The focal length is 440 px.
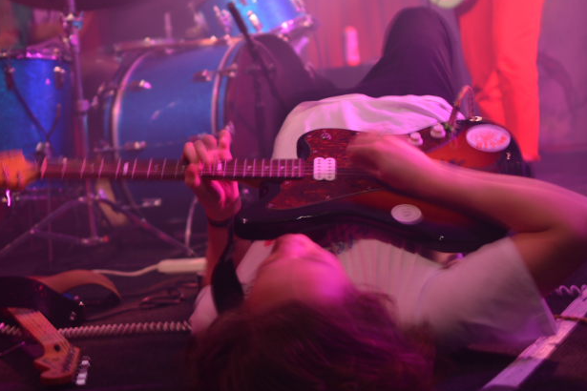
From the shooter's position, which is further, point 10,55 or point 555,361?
point 10,55

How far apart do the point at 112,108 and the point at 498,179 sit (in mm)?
2079

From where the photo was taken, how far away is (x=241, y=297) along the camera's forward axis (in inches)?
34.8

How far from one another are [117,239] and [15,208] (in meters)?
0.62

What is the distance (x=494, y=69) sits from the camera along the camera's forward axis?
2.49m

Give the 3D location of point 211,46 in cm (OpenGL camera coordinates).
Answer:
(-48, 88, -257)

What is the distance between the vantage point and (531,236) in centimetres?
76

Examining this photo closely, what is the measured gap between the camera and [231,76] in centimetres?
231

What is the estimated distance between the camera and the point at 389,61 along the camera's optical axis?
1.61m

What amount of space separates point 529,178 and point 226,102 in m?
1.70

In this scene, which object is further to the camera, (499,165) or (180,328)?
(180,328)

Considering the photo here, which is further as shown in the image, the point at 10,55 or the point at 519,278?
the point at 10,55

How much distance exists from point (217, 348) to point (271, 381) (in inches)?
4.8

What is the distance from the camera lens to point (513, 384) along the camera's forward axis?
0.75 m

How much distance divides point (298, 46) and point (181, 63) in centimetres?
126

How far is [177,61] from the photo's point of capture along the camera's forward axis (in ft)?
8.00

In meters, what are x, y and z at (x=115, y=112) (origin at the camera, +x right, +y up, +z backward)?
(-0.95, 0.45, -2.34)

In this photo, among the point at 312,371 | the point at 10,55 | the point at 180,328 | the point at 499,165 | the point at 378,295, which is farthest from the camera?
the point at 10,55

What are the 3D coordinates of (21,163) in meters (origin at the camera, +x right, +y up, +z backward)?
(-0.58, 0.07, -0.94)

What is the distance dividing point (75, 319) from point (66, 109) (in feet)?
5.01

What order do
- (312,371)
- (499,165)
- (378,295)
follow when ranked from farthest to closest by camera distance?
1. (499,165)
2. (378,295)
3. (312,371)

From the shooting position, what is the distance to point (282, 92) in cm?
262

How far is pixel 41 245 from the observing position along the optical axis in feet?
9.18
